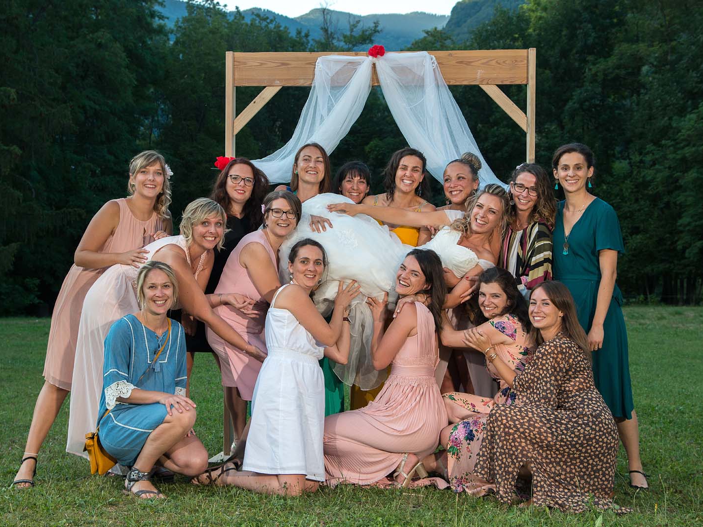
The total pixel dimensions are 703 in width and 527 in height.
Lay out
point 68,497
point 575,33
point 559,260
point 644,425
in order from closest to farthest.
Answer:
point 68,497, point 559,260, point 644,425, point 575,33

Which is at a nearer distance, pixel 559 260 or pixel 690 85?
pixel 559 260

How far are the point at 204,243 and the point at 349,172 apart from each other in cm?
137

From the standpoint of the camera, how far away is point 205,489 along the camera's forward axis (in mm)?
4161

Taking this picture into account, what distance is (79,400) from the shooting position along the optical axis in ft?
14.4

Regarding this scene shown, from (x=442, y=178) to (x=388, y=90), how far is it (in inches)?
53.2

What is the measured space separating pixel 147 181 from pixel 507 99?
377cm

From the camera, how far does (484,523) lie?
3429 mm

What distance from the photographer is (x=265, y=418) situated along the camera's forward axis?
13.4ft

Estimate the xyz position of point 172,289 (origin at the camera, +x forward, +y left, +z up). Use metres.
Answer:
(4.13, 1.00, -0.15)

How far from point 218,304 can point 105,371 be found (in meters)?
0.87

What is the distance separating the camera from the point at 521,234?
467 centimetres

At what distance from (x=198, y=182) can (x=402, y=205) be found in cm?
2272

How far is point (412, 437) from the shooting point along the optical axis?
4.30m

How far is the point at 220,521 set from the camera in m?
3.44

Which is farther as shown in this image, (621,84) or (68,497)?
(621,84)

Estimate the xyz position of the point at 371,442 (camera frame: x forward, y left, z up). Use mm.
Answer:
(4280, -114, -1041)

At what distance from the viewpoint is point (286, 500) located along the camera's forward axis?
12.7ft

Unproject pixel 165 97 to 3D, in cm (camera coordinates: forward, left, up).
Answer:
(2931, 738, 657)

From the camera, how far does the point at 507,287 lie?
4.41 m

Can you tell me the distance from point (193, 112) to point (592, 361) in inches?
1051

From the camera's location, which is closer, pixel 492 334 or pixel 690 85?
pixel 492 334

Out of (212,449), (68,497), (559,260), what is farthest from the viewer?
(212,449)
